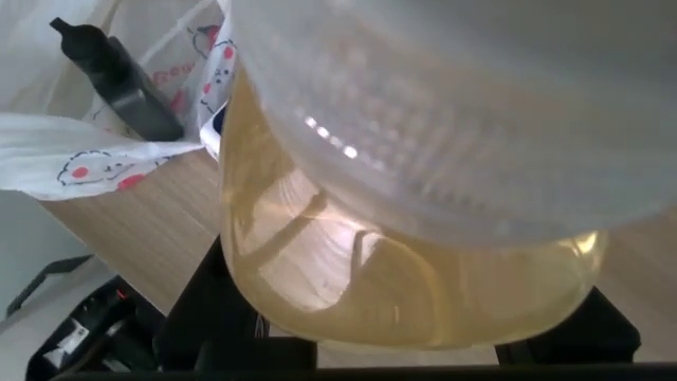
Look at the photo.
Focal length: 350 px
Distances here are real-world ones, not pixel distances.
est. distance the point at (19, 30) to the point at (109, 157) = 15.8 centimeters
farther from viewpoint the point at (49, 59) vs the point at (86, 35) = the point at (49, 59)
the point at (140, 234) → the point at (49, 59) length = 20.7 centimeters
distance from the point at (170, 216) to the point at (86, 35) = 17.1 centimeters
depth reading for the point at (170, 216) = 34.9 centimeters
